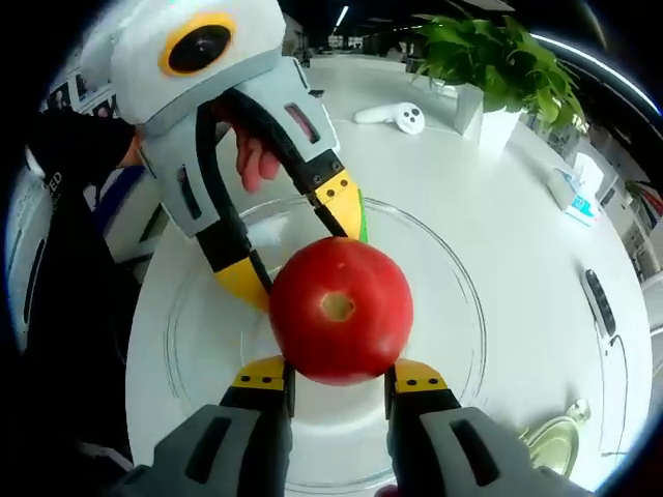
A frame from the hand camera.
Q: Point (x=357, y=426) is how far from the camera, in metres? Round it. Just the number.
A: 0.11
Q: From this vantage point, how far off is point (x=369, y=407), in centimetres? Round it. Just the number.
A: 12
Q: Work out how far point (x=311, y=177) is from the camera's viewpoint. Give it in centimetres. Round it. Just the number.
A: 10
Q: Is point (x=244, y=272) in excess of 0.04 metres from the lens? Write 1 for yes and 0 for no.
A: 1
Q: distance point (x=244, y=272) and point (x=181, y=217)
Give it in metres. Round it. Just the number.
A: 0.04
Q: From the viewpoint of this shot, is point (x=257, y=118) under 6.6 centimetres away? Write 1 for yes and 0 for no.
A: 0
